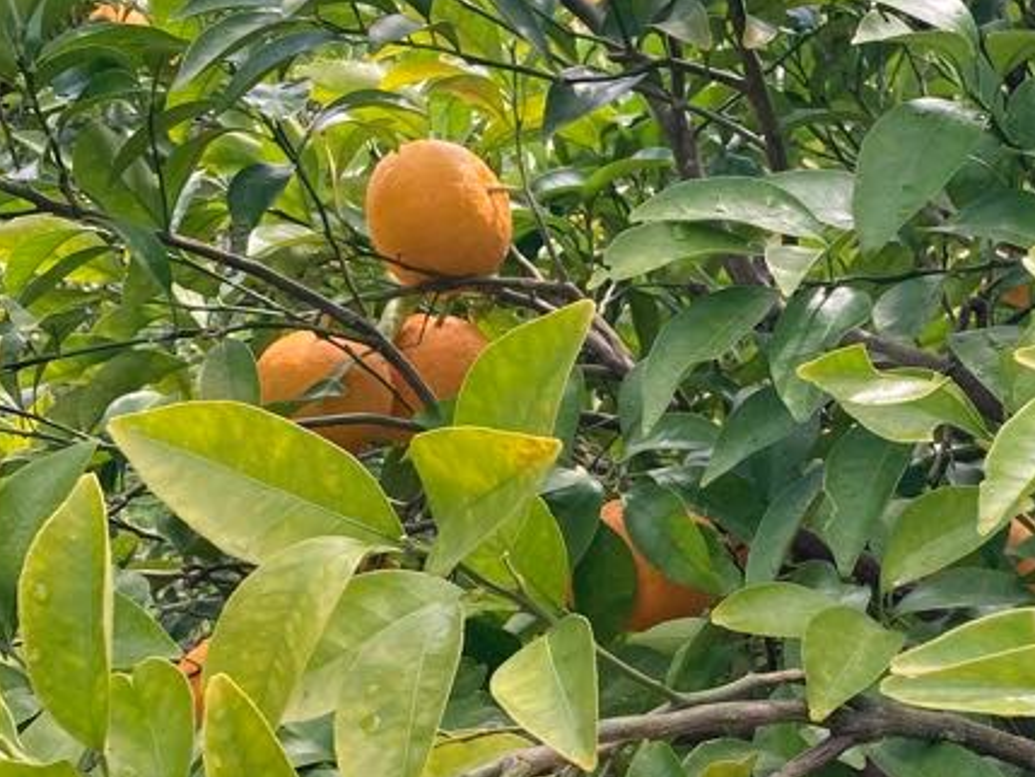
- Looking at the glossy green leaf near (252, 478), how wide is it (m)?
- 0.036 m
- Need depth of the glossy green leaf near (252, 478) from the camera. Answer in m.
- 0.702 m
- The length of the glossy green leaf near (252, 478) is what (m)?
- 0.073 m
